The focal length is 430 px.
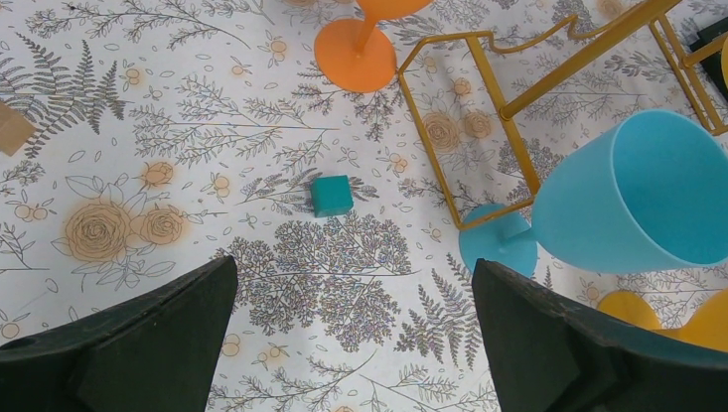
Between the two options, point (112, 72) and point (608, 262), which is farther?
point (112, 72)

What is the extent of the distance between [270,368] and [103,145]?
20.0 centimetres

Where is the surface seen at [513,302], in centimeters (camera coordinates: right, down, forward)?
(3.9, 2.5, 11.1)

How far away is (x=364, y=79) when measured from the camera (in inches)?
14.81

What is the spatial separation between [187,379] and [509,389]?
0.281ft

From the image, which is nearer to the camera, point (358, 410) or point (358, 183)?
point (358, 410)

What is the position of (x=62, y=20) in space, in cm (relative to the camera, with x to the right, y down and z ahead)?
(-23.1, -14.2, 32.3)

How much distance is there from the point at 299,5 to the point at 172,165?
0.184 m

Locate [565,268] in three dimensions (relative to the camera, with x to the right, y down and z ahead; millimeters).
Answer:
(179, 56, 379)

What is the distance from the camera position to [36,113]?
0.983 ft

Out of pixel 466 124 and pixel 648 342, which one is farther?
pixel 466 124

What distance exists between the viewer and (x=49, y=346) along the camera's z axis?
7.2cm

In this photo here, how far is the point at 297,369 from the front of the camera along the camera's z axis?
11.70 inches

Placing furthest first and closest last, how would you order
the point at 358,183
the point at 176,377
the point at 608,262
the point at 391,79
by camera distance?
1. the point at 391,79
2. the point at 358,183
3. the point at 608,262
4. the point at 176,377

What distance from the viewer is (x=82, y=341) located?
7.6cm

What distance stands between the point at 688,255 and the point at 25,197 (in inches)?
16.01

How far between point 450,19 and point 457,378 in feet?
1.090

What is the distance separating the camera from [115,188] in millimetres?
300

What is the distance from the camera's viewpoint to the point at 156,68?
332 mm

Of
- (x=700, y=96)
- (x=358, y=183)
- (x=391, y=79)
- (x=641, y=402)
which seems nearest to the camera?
(x=641, y=402)

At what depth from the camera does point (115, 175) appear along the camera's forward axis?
30.2 centimetres

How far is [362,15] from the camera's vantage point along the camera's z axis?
0.397m

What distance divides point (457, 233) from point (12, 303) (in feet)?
1.048
